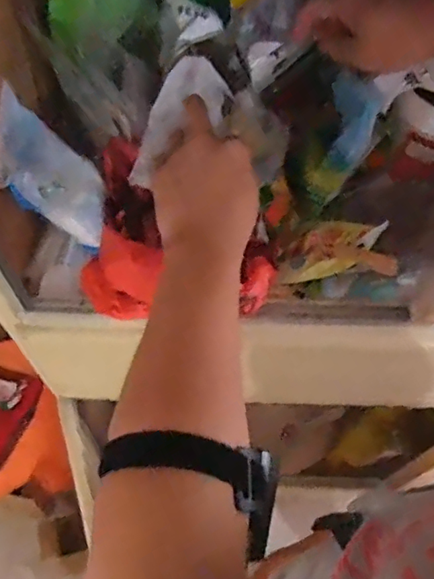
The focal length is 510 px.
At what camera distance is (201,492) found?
0.882 ft

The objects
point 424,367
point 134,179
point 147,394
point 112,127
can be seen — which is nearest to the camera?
point 147,394

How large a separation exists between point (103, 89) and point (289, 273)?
0.256 meters

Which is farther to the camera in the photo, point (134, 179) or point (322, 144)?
point (322, 144)

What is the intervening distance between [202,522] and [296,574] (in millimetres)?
320

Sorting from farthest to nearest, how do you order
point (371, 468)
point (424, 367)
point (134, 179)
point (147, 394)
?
point (371, 468), point (424, 367), point (134, 179), point (147, 394)

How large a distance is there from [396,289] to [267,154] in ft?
0.599

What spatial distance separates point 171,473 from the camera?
0.885ft

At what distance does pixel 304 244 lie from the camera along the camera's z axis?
522 millimetres

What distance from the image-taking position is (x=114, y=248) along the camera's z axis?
0.475m

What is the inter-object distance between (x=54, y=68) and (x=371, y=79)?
11.87 inches

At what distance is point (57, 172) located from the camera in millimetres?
474

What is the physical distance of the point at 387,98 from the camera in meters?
0.488

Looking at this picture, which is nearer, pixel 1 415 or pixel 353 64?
pixel 353 64

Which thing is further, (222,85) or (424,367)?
(424,367)

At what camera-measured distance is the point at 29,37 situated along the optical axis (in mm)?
485

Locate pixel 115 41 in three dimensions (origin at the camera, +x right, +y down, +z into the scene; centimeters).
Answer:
(-9.8, -23.9, 49.9)

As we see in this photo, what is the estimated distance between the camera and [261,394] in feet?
2.134

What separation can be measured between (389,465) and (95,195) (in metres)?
0.870

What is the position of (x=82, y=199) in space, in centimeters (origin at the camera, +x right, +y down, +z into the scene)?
(-12.7, -8.5, 48.6)

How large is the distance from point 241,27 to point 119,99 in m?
0.147

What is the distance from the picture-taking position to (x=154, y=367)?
0.320m

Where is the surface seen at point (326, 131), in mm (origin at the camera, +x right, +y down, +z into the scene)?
(113, -162, 534)
